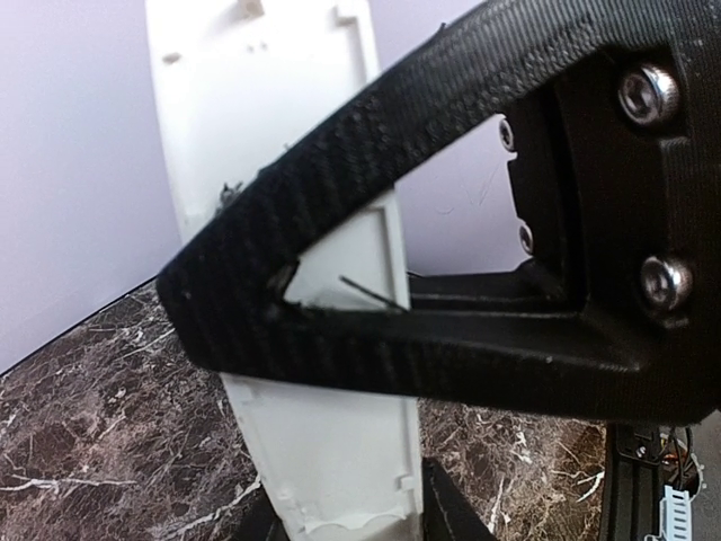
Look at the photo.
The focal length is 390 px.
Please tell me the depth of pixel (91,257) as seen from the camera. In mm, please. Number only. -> 503
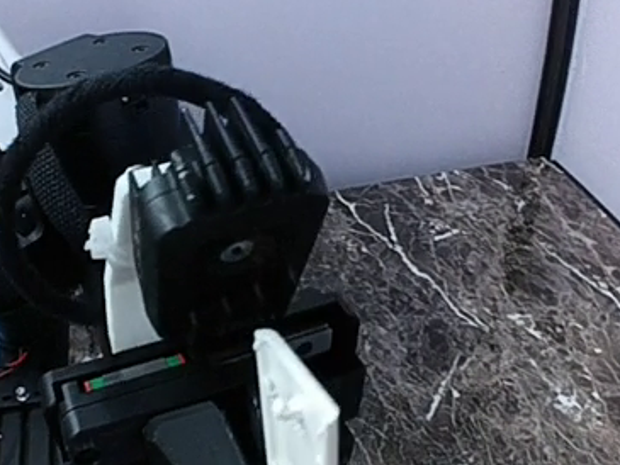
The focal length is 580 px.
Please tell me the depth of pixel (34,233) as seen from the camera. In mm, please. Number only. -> 237
